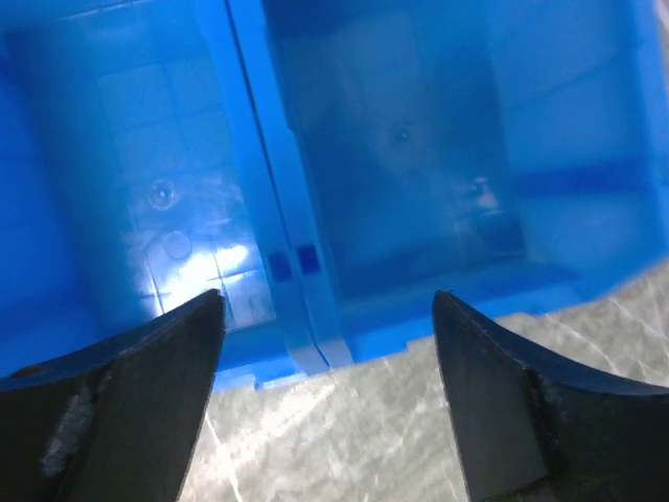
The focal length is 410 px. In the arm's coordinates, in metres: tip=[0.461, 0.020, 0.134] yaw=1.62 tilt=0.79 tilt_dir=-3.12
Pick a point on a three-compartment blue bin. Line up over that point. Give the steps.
Three-compartment blue bin: pixel (326, 161)
Spot straight below the gripper: (328, 297)
Error right in the picture ≈ -0.004 m
Error up in the picture ≈ 0.063 m
Picture right, in the arm's axes = (cos(yaw), sin(yaw)) = (cos(1.62), sin(1.62)) = (-0.049, 0.999)
Picture up, in the arm's axes = (-sin(yaw), cos(yaw)) = (-0.999, -0.049)
Move = error right * picture right + error up * picture up = -0.004 * (-0.049, 0.999) + 0.063 * (-0.999, -0.049) = (-0.063, -0.007) m
New position = tip + move = (0.461, 0.020) + (-0.063, -0.007) = (0.398, 0.013) m
Length of the move = sqrt((-0.063)^2 + (-0.007)^2) = 0.063 m
Already lined up (within 0.02 m)? 0.063 >= 0.02, so no
